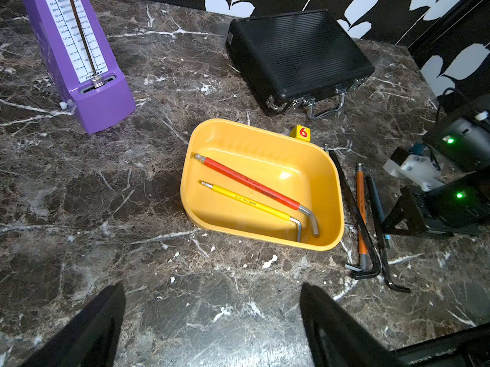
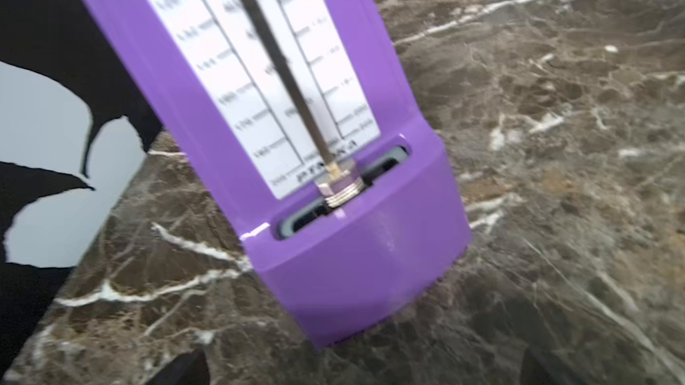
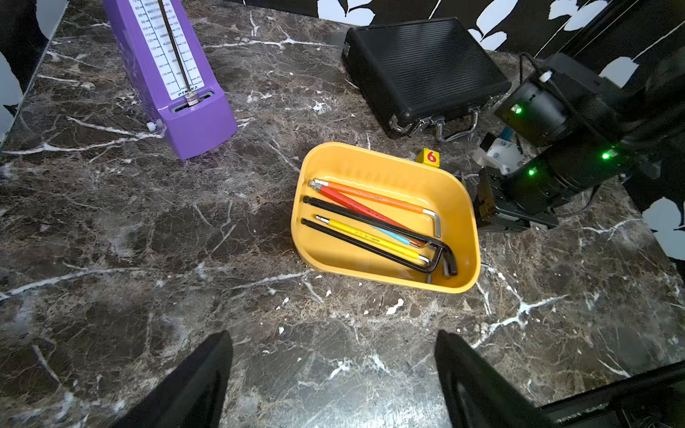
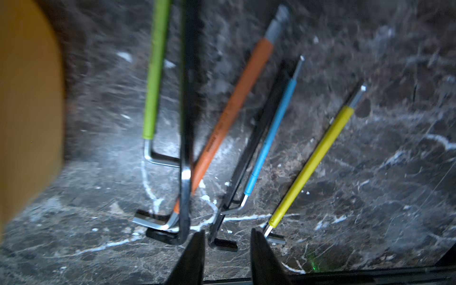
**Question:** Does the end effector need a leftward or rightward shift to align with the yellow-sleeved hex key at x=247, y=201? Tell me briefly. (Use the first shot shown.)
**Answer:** It's right for the yellow-sleeved hex key at x=247, y=201.

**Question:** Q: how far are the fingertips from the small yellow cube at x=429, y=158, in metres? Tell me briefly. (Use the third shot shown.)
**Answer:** 0.363 m in a straight line.

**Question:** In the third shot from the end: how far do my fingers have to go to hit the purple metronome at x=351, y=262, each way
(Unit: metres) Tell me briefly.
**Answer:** Move the gripper 0.006 m left, 0.009 m up and 0.033 m forward.

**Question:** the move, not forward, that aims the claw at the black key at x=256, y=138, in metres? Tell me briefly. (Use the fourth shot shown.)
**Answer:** Move the gripper 0.026 m right and 0.031 m up.

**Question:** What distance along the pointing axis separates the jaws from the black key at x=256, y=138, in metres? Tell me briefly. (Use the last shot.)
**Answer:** Around 0.064 m to go.

